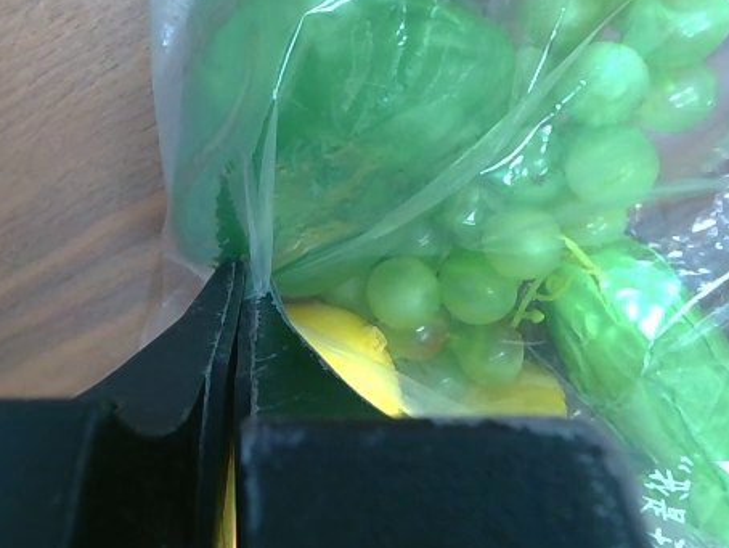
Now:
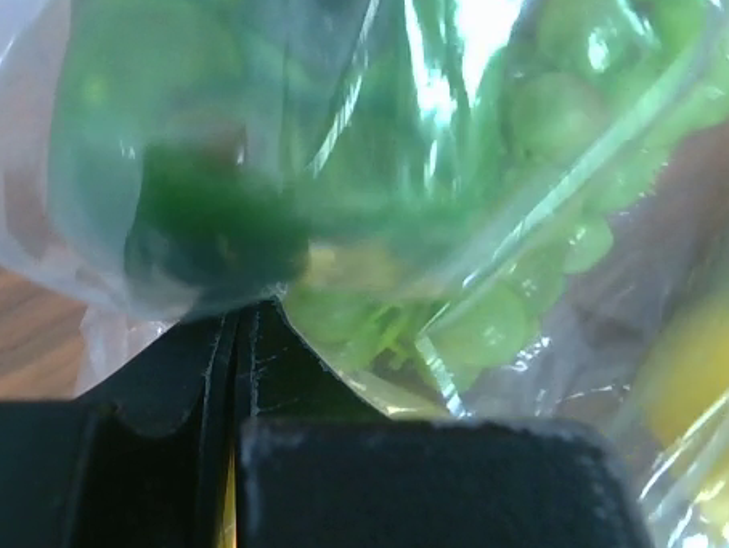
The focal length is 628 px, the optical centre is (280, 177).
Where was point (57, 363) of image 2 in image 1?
[146, 317]
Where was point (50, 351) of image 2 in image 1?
[142, 302]
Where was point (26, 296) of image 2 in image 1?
[129, 242]
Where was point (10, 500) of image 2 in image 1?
on the gripper
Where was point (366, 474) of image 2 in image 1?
on the gripper
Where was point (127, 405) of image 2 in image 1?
on the gripper
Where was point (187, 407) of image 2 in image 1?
on the gripper
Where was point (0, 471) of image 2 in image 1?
on the gripper
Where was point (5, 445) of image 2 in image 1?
on the gripper
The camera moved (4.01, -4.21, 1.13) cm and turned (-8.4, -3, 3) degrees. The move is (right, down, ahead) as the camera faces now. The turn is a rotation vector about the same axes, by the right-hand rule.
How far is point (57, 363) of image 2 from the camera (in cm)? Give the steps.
Same point in image 1: (146, 317)
Lens distortion: small
Without the rotation = (146, 317) rotated by (8.4, 3, -3) degrees = (187, 228)
Parallax in y = 228 − 363 = -135 px
Pixels from centre = 228 − 177 = 51 px
Depth = (focal length × move down − pixels from centre × move ahead) ÷ parallax = (628 × (-4.21) − 51 × 1.13) ÷ (-135) = (-2643.88 − 57.63) ÷ (-135) = -2701.51 ÷ (-135) = 20.0 cm
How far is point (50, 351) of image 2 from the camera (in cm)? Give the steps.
Same point in image 1: (142, 302)
Lens distortion: small
Without the rotation = (142, 302) rotated by (8.4, 3, -3) degrees = (183, 214)
Parallax in y = 214 − 351 = -137 px
Pixels from centre = 214 − 177 = 37 px
Depth = (focal length × move down − pixels from centre × move ahead) ÷ parallax = (628 × (-4.21) − 37 × 1.13) ÷ (-137) = (-2643.88 − 41.81) ÷ (-137) = -2685.69 ÷ (-137) = 19.6 cm
